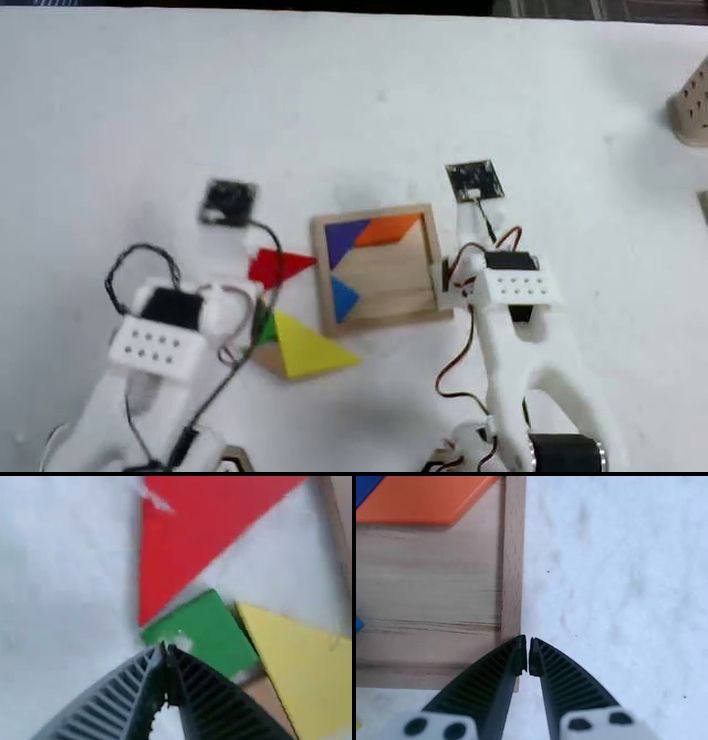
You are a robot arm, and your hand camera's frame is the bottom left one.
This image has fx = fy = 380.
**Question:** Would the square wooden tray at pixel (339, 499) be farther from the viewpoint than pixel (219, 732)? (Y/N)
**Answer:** Y

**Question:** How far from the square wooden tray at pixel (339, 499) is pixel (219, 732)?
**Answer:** They're about 10.0 centimetres apart.

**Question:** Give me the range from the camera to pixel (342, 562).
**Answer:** Approximately 15.0 centimetres.

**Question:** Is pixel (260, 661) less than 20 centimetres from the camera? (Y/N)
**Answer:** Y

